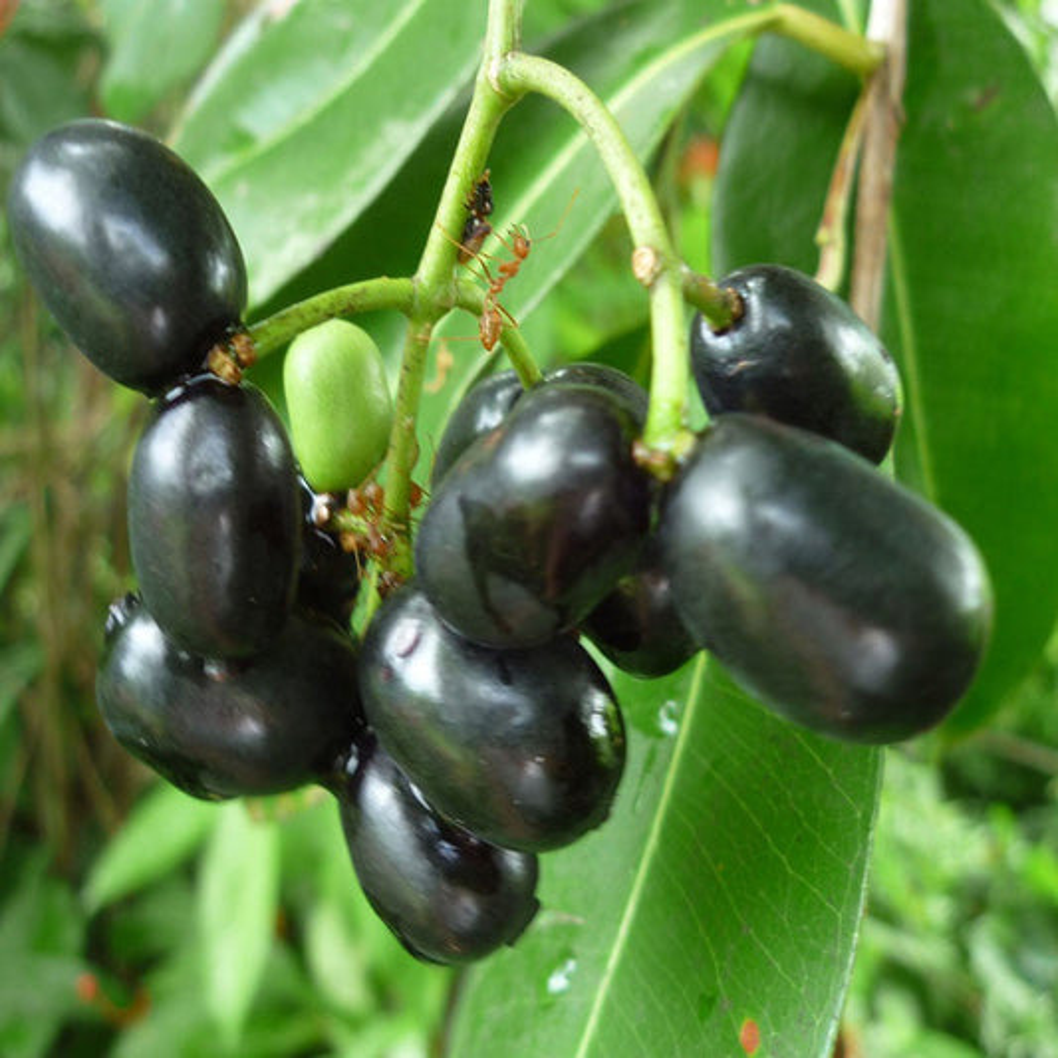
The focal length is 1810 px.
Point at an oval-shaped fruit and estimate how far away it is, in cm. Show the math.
Position in the image: (822, 582)
Endpoints: (687, 463), (957, 697)
Span in pixels = sqrt((957 - 687)^2 + (697 - 463)^2) = 357 px
True span ≈ 2.2 cm
Distance = focal length * true span / span in pixels = 1810 * 2.2 / 357 = 11.2 cm
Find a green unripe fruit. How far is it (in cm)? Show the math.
Position in the image: (336, 405)
Endpoints: (332, 320), (340, 491)
Span in pixels = sqrt((340 - 332)^2 + (491 - 320)^2) = 171 px
True span ≈ 1.3 cm
Distance = focal length * true span / span in pixels = 1810 * 1.3 / 171 = 13.8 cm
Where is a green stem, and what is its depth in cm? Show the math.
Position in the image: (646, 207)
Endpoints: (646, 441), (701, 32)
Span in pixels = sqrt((701 - 646)^2 + (441 - 32)^2) = 413 px
True span ≈ 2.8 cm
Distance = focal length * true span / span in pixels = 1810 * 2.8 / 413 = 12.3 cm
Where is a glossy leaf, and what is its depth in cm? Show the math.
Position in the image: (693, 894)
Endpoints: (491, 1057), (832, 743)
Span in pixels = sqrt((832 - 491)^2 + (1057 - 743)^2) = 464 px
True span ≈ 4.3 cm
Distance = focal length * true span / span in pixels = 1810 * 4.3 / 464 = 16.8 cm
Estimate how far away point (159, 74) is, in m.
0.258
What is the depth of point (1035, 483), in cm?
21.9
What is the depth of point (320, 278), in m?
0.210
